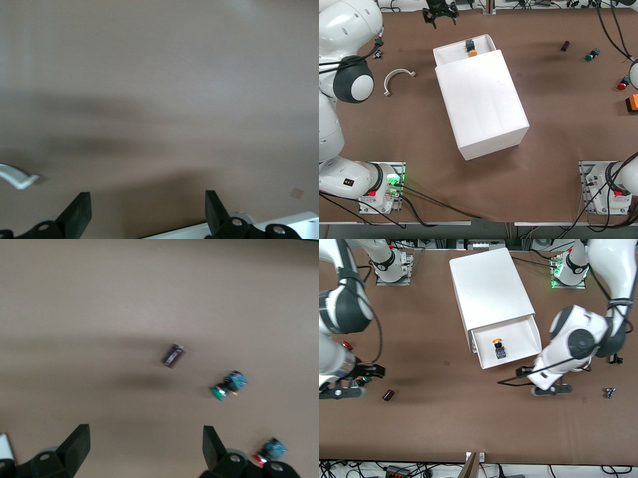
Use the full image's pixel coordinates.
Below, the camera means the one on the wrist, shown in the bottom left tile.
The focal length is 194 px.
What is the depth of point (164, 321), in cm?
44.2
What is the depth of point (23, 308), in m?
0.424
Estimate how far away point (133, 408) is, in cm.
47.5
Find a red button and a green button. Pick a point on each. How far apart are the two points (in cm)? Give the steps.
Red button: at (269, 452), depth ≈ 48.8 cm
Green button: at (226, 387), depth ≈ 45.3 cm
Gap across the image ≈ 21.1 cm
Depth gap = 48.8 - 45.3 = 3.5 cm
Straight-line distance = sqrt(gap across the image^2 + depth gap^2) = sqrt(21.1^2 + 3.5^2) = 21.4 cm
